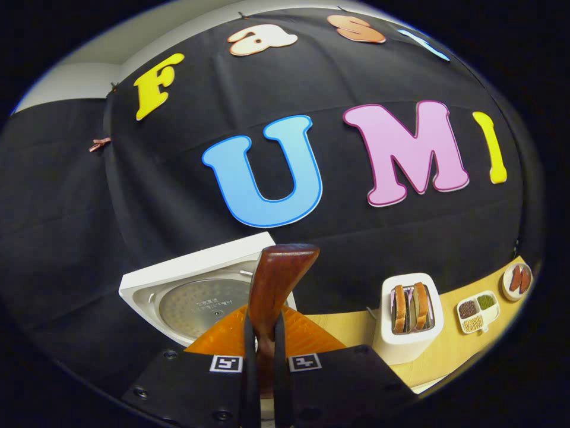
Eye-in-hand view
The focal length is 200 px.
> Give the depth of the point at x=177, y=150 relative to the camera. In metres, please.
approximately 0.506 m
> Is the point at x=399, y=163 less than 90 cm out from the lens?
yes
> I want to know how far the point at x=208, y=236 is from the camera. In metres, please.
approximately 0.554 m
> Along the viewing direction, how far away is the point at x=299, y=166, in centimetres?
approximately 48.6 cm
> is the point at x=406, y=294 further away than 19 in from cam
no
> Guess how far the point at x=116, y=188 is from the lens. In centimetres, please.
approximately 49.5 cm
